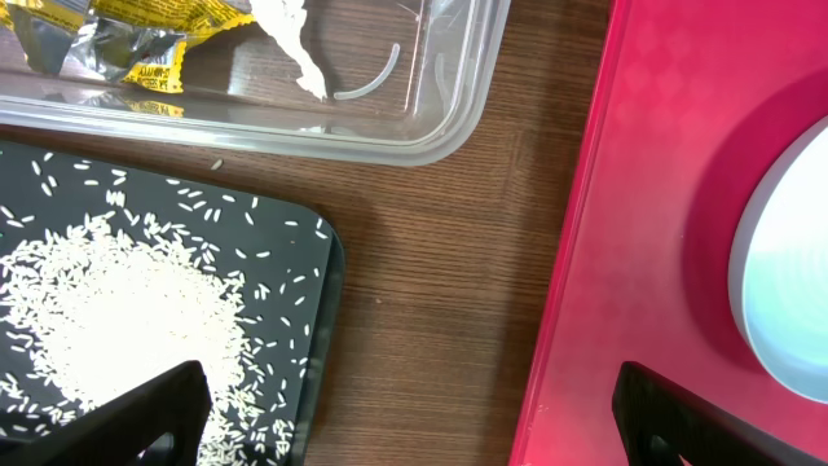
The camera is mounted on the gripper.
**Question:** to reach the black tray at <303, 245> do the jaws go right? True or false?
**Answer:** False.

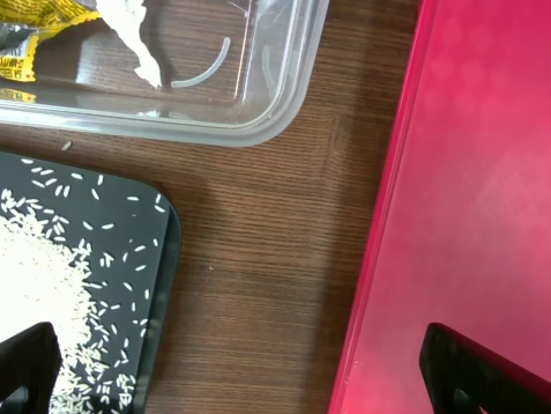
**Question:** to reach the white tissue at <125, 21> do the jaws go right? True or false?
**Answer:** False.

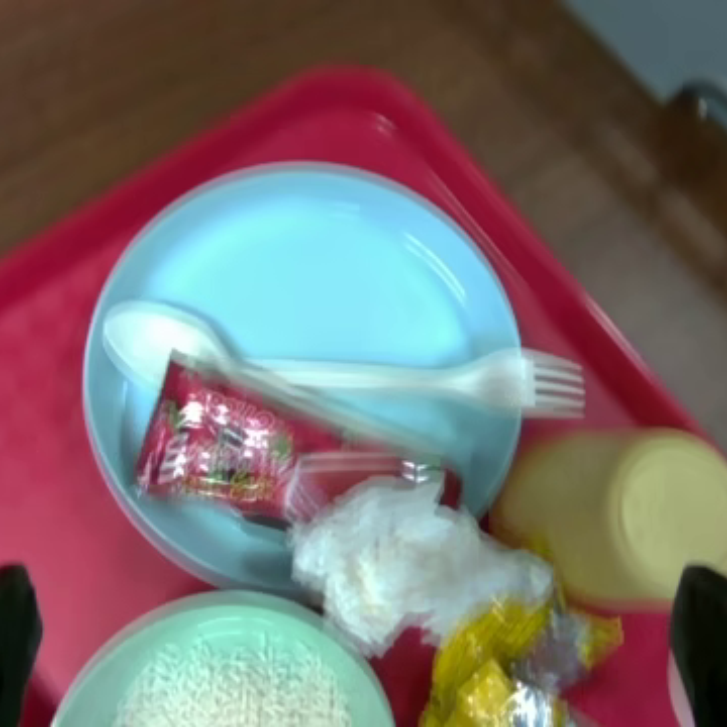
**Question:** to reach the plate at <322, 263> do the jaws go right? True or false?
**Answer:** False.

